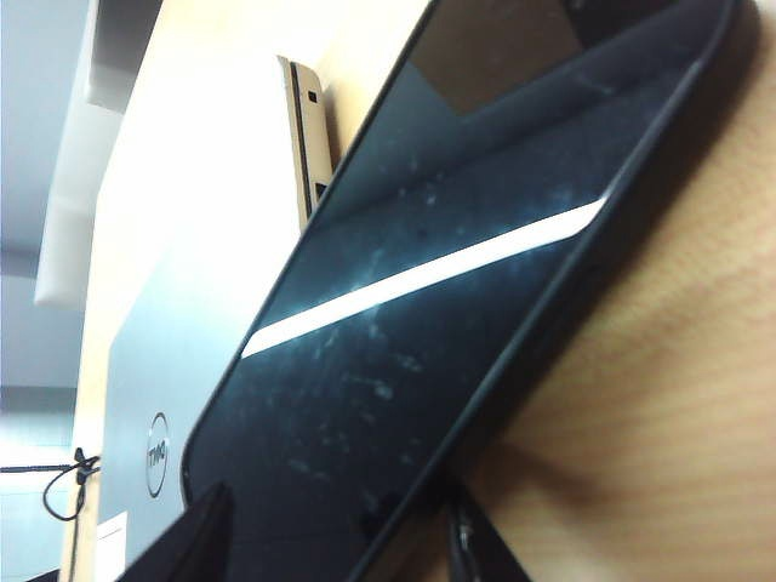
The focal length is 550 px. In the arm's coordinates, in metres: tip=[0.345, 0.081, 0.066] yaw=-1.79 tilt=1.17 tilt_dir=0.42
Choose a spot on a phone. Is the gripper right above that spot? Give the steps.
Phone: at (531, 127)
Spot straight below the gripper: (398, 501)
Error right in the picture ≈ 0.031 m
Error up in the picture ≈ 0.065 m
Picture right, in the arm's axes = (cos(yaw), sin(yaw)) = (cos(-1.79), sin(-1.79)) = (-0.217, -0.976)
Picture up, in the arm's axes = (-sin(yaw), cos(yaw)) = (0.976, -0.217)
Move = error right * picture right + error up * picture up = 0.031 * (-0.217, -0.976) + 0.065 * (0.976, -0.217) = (0.057, -0.044) m
New position = tip + move = (0.345, 0.081) + (0.057, -0.044) = (0.402, 0.037) m
Distance to move = sqrt(0.057^2 + (-0.044)^2) = 0.072 m
Lined up (within 0.02 m)? 0.072 >= 0.02, so no
